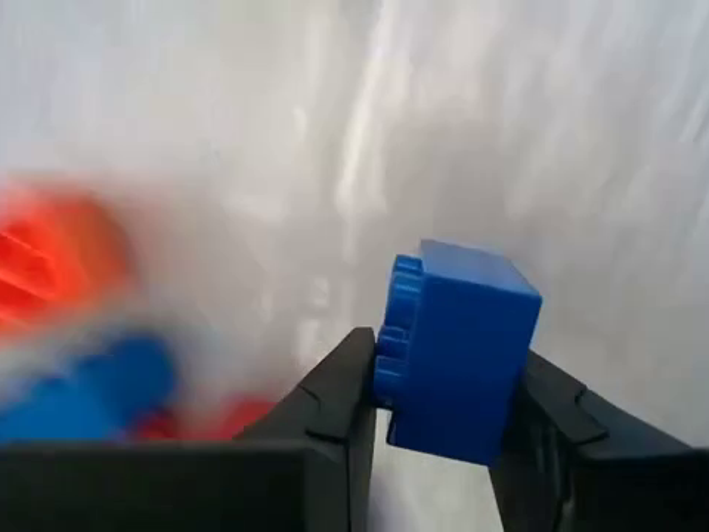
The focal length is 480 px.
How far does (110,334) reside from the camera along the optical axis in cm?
15.8

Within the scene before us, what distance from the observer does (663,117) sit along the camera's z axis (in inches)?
4.74

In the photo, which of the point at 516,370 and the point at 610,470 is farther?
the point at 516,370

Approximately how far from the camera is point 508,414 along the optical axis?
7.8 cm

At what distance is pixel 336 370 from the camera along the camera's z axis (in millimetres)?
82

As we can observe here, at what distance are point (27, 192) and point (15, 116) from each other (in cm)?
2.4

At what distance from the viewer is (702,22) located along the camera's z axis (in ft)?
0.379

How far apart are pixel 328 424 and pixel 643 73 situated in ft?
0.388

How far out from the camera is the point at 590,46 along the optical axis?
0.121 meters

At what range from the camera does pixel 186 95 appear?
0.460 feet

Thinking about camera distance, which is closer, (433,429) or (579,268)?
(433,429)

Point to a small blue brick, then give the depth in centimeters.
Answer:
[458, 355], 7.7 centimeters

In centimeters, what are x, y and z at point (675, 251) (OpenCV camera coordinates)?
(8.6, -0.4, 12.5)

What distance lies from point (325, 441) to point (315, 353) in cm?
8.8

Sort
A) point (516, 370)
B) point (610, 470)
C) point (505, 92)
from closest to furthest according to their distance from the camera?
1. point (610, 470)
2. point (516, 370)
3. point (505, 92)

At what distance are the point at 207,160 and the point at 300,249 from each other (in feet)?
0.125

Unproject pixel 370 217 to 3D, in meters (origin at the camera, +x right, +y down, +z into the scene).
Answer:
(0.005, -0.014, 0.138)

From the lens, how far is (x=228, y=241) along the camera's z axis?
0.479 feet
